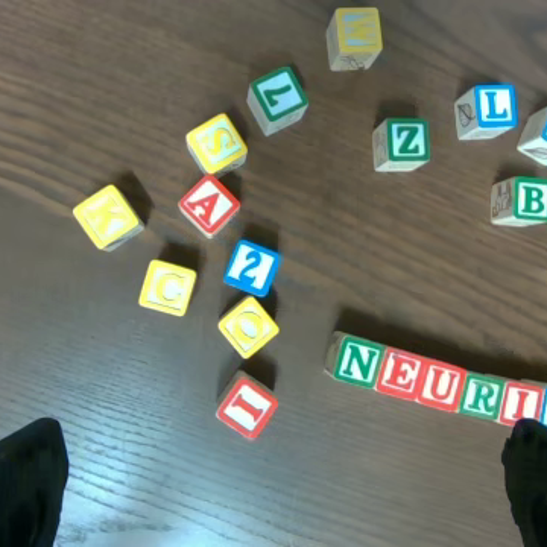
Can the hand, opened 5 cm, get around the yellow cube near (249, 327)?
Yes
